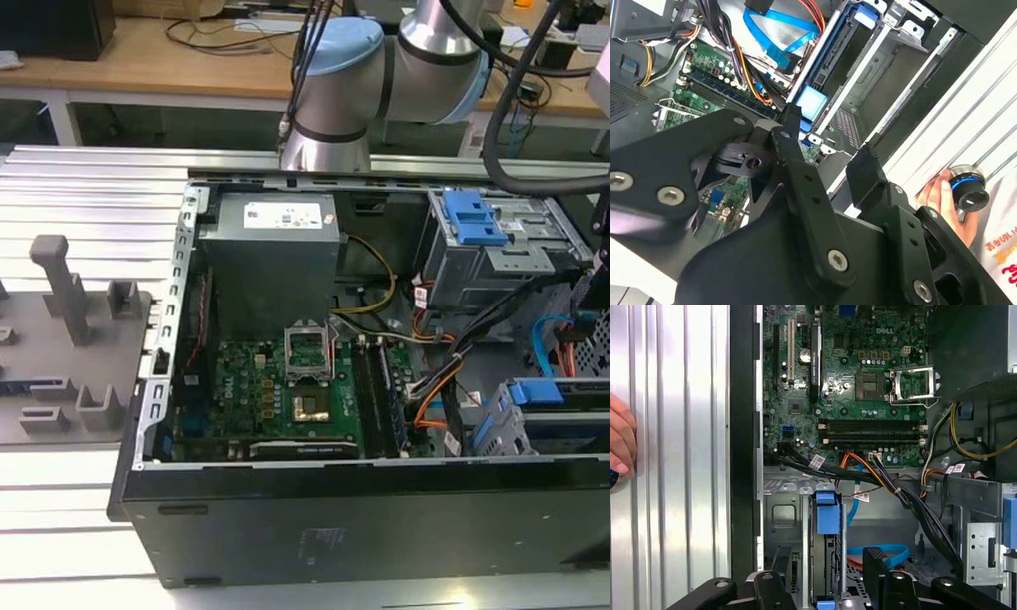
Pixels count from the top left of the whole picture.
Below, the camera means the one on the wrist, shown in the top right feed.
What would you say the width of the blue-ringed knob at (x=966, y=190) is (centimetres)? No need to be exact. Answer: Something like 6 centimetres.
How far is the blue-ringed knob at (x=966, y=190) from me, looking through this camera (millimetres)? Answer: About 397 millimetres from the camera.
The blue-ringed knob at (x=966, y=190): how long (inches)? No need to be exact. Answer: 3 inches or so.
